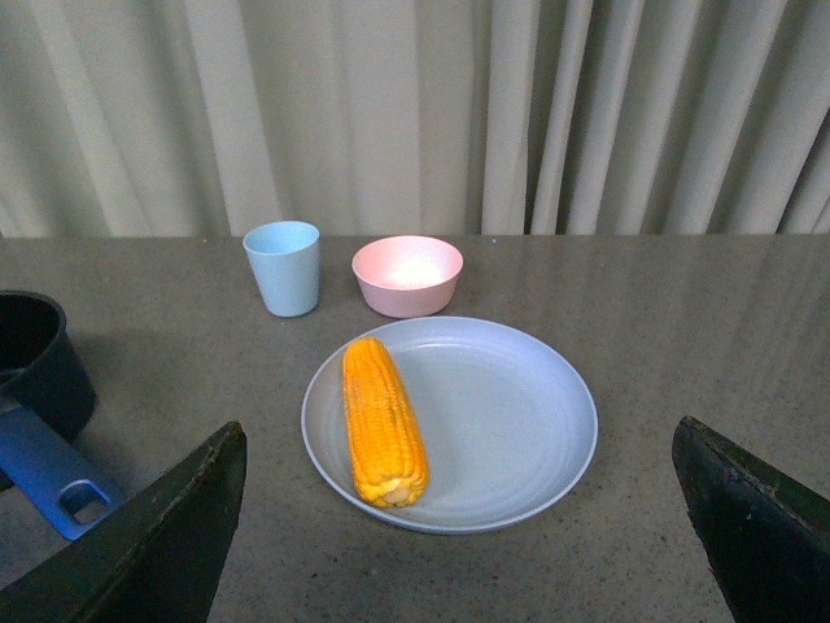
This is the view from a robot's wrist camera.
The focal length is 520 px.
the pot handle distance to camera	27.0cm
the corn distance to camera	36.0cm
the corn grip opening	5.1cm
